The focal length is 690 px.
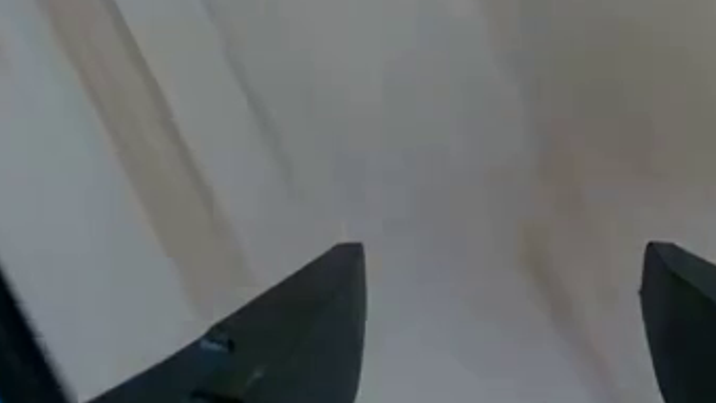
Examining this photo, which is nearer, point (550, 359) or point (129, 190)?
point (550, 359)

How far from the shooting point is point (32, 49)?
22.3cm

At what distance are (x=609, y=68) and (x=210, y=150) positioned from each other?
0.115 m

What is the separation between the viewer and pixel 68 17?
0.702 feet

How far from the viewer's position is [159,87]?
0.207 m

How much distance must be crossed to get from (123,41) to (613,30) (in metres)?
0.139

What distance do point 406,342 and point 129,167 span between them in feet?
0.328

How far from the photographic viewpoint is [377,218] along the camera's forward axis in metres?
0.189

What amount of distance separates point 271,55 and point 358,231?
0.053 meters

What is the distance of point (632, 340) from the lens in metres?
0.168

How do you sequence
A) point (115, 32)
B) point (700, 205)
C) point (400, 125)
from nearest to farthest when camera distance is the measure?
point (700, 205), point (400, 125), point (115, 32)

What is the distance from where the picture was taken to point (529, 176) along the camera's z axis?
0.168 m

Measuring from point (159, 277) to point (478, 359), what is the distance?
104 mm

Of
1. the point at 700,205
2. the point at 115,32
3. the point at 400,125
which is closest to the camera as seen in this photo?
the point at 700,205

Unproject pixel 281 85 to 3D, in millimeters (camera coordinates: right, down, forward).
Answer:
(-20, -32, 190)

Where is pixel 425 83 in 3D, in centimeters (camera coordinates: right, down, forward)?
(1.7, -3.0, 17.2)

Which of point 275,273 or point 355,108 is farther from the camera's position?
point 275,273

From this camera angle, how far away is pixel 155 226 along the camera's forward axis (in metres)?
0.223

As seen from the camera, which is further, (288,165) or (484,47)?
(288,165)

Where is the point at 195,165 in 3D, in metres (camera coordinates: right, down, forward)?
(-0.047, -0.011, 0.210)

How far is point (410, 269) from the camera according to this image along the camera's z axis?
0.618 ft

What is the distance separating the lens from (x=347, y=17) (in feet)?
0.579

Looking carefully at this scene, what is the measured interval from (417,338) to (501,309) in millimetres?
27
